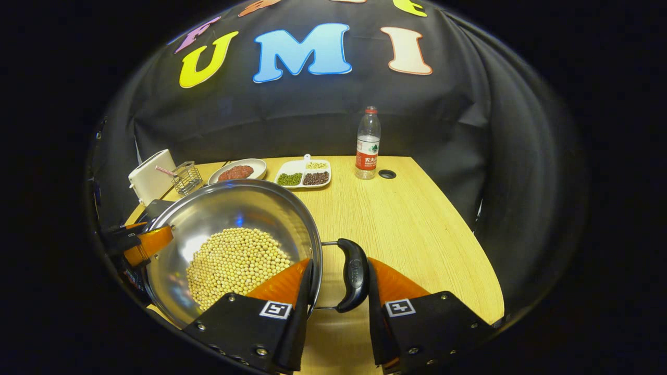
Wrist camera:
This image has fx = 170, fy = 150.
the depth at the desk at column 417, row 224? 31.9 cm.
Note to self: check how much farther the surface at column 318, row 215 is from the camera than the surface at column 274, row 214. 14.0 cm.
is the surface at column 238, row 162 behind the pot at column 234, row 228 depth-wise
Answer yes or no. Yes.
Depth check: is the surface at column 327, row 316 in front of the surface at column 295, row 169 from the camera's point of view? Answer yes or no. Yes.
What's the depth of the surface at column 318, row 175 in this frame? 48.6 cm.
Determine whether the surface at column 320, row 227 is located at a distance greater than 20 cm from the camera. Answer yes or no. Yes.
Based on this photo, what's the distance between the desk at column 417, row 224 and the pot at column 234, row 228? 35.1 cm.
